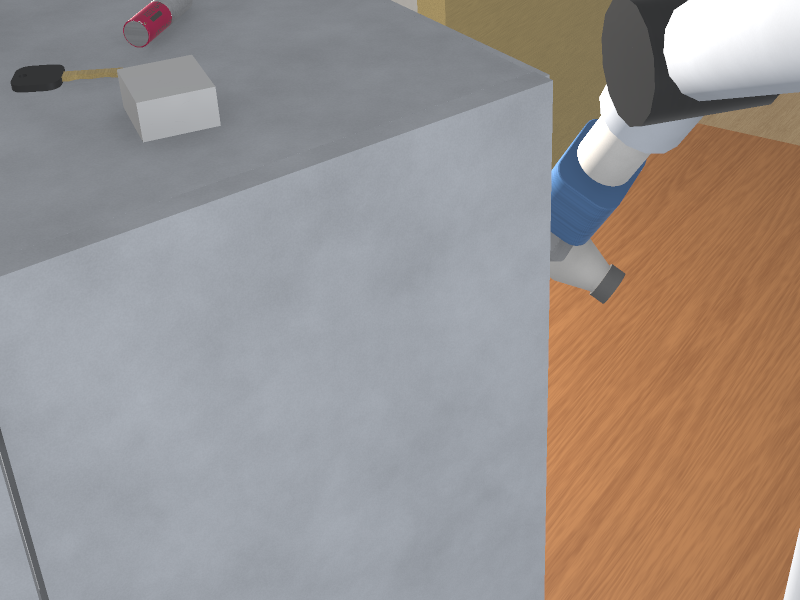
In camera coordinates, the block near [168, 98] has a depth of 21.0 in.
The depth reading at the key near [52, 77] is 23.3 in.
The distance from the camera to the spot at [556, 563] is 48.1 in.
